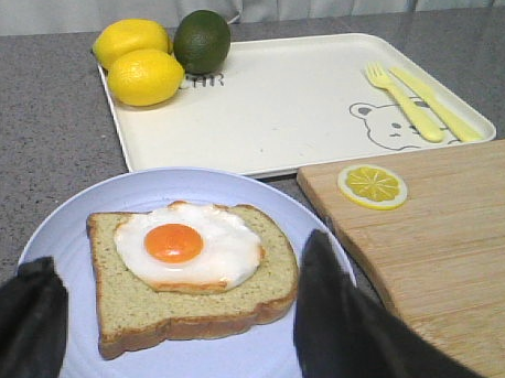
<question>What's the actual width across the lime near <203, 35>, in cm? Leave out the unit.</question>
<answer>6</answer>
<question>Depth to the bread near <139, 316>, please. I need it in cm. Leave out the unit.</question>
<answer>34</answer>
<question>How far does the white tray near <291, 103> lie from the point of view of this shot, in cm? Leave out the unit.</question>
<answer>60</answer>
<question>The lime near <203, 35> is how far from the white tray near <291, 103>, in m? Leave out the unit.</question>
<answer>0.12</answer>
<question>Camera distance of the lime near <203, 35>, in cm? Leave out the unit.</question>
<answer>61</answer>
